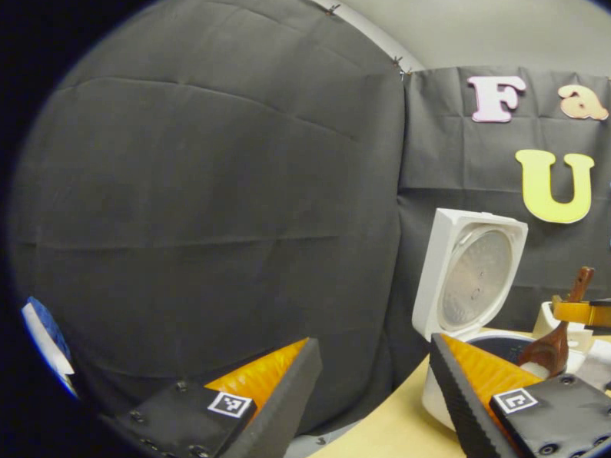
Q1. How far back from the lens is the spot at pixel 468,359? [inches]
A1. Its depth is about 3.4 inches.

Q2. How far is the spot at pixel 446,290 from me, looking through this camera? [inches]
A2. About 12.6 inches from the camera.

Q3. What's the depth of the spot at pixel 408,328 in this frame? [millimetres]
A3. 936 millimetres.

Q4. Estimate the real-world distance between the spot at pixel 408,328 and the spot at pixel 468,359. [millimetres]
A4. ~1016 millimetres

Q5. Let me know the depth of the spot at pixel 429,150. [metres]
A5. 0.966 metres, roughly.

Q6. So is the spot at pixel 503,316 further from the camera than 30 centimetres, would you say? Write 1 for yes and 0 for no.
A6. 1

